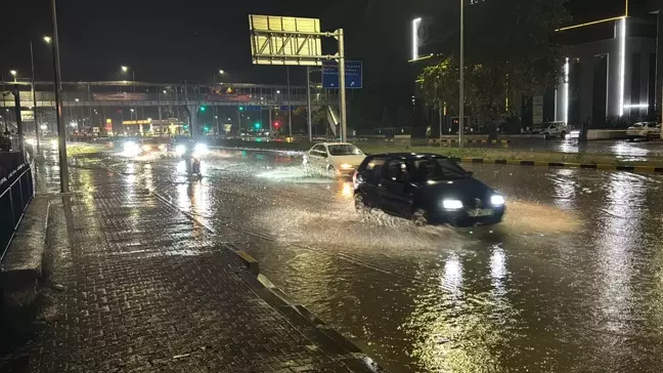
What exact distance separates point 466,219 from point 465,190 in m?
0.60

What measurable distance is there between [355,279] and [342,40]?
24103mm

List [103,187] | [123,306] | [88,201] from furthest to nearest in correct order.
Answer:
[103,187] → [88,201] → [123,306]

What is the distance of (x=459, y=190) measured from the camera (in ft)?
33.8

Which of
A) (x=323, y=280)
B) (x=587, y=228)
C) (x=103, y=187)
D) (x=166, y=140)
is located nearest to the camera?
(x=323, y=280)

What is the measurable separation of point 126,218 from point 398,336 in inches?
359

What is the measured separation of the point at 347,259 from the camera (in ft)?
27.9

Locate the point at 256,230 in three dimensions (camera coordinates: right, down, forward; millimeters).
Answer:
(-1487, 860, 11180)

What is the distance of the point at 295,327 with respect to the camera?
5.48 meters

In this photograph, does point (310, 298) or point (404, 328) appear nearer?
point (404, 328)

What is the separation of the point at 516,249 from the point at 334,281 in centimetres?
324

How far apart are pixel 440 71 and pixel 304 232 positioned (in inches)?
1385

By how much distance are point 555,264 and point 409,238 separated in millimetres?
2640

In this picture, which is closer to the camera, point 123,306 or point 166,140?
point 123,306

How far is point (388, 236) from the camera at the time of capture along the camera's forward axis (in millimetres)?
10133

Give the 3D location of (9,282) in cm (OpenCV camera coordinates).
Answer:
(-414, 123, 727)

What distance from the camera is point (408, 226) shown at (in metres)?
10.8

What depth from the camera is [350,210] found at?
525 inches

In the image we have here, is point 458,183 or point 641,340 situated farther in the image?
point 458,183

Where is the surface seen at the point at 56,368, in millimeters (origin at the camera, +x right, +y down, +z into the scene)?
(-2264, 1497, 4660)

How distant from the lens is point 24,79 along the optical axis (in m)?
73.0

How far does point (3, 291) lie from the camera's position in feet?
22.9

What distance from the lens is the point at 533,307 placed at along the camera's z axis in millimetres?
6102
